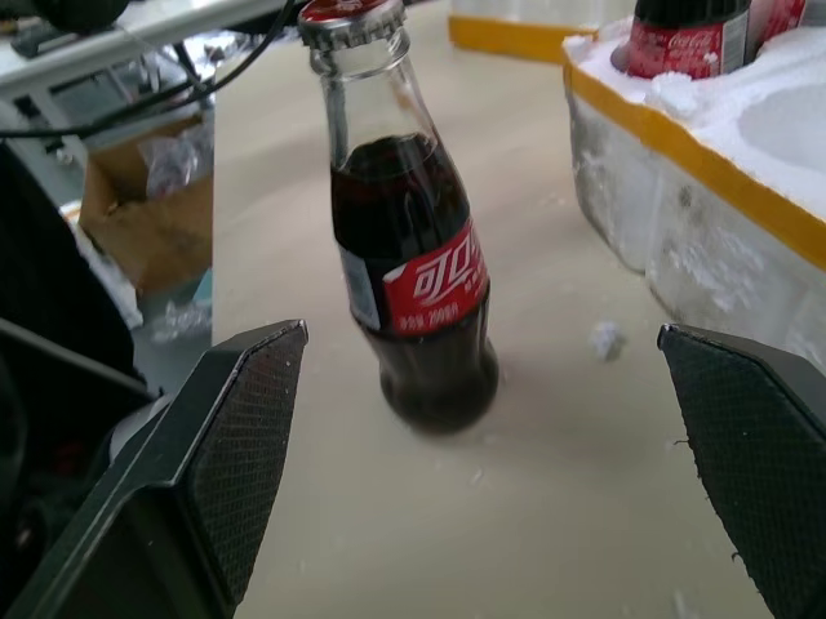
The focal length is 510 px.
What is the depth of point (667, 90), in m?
0.21
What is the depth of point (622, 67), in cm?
25.2
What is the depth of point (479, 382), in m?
0.23
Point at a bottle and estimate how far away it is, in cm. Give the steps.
Position in the image: (403, 225)
Edges: (334, 227), (466, 198)
Apparent size = √((466 - 334)² + (227 - 198)²) = 135 px
Real size ≈ 4.5 cm
Distance from the camera = focal length · real size / apparent size = 510 · 4.5 / 135 = 17.0 cm
